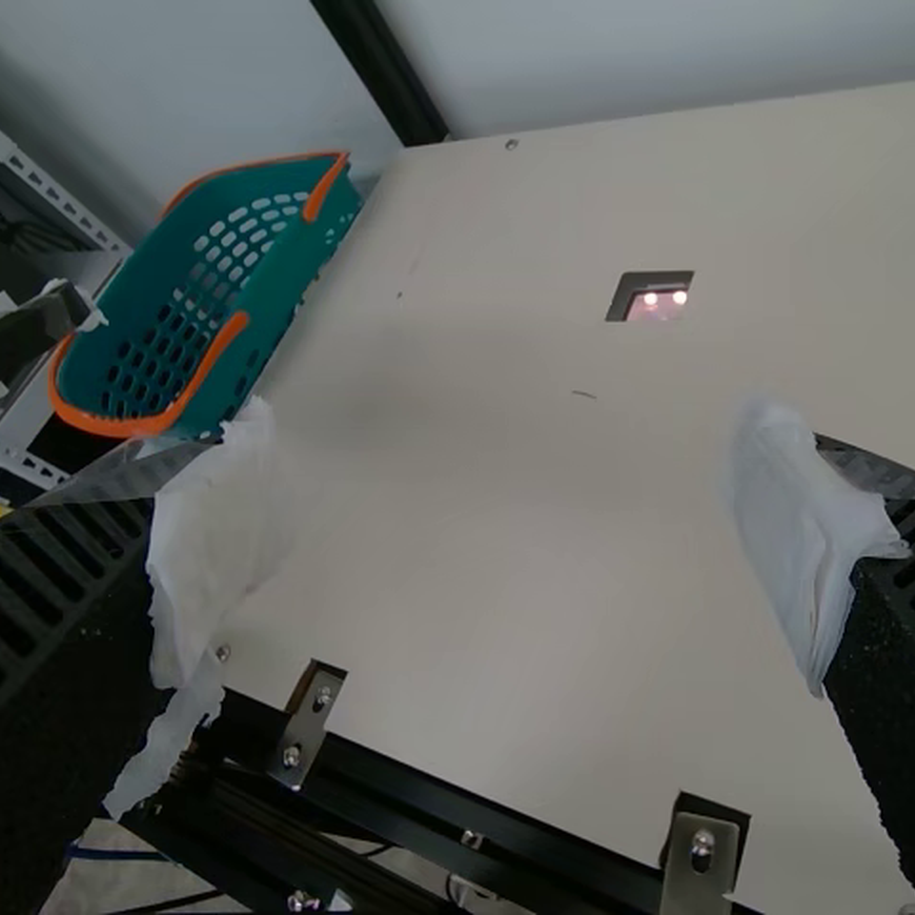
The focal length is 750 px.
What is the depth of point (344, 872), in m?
0.461
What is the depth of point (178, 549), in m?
0.087
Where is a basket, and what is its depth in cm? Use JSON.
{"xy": [201, 305], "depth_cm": 93.8}
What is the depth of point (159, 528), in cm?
8.6
